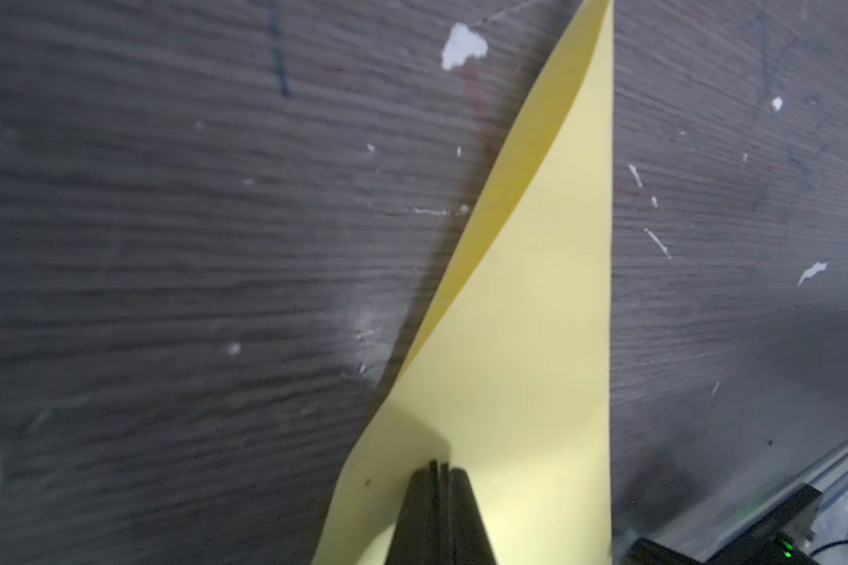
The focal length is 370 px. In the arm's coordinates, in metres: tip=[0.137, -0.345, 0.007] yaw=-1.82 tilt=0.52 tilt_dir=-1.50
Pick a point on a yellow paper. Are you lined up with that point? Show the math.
Yellow paper: pixel (495, 404)
Going straight down, the gripper lands at: (425, 496)
Gap right in the picture ≈ 0.017 m
Gap up in the picture ≈ 0.024 m
Picture right, in the arm's axes = (cos(yaw), sin(yaw)) = (cos(-1.82), sin(-1.82)) = (-0.247, -0.969)
Picture up, in the arm's axes = (-sin(yaw), cos(yaw)) = (0.969, -0.247)
Move = gap right × picture right + gap up × picture up = 0.017 × (-0.247, -0.969) + 0.024 × (0.969, -0.247) = (0.019, -0.022) m
New position = tip + move = (0.137, -0.345) + (0.019, -0.022) = (0.156, -0.367) m
Length of the move = √(0.019² + (-0.022)²) = 0.029 m
Lined up (within 0.02 m)? 0.029 ≥ 0.02, so no
